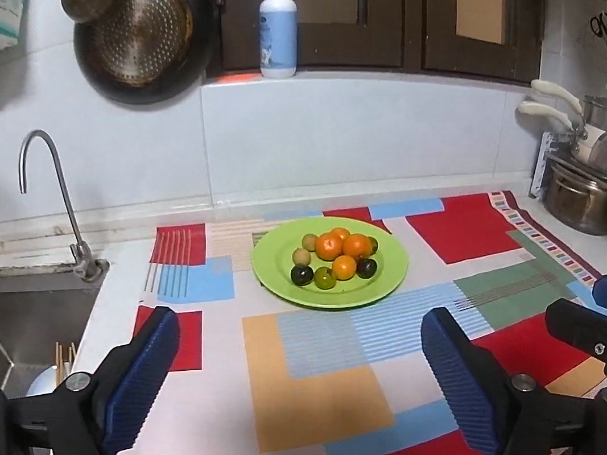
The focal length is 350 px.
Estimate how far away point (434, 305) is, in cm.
41.6
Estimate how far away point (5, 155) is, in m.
0.455
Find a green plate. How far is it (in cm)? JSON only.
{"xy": [271, 258], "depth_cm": 49.3}
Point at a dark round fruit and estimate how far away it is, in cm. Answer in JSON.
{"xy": [302, 273], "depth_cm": 44.5}
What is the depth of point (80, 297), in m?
0.466
